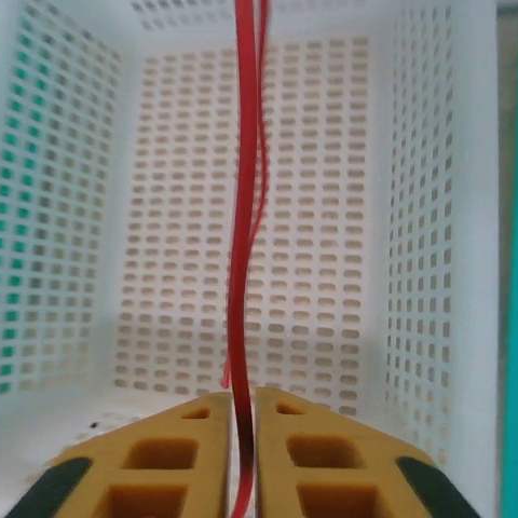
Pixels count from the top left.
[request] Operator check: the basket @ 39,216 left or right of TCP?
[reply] left
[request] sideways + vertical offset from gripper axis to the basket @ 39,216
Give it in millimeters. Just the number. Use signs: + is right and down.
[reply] (-135, 28)
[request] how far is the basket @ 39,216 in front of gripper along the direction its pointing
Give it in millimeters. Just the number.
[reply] 188
